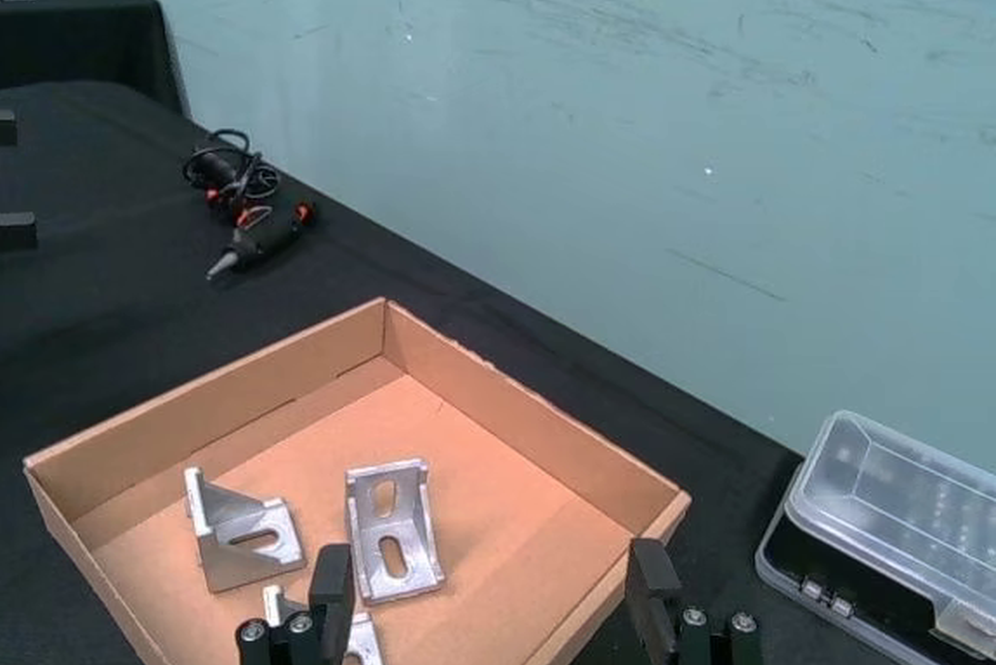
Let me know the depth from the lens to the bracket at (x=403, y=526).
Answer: 0.30 m
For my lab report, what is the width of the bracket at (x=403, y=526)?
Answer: 0.04 m
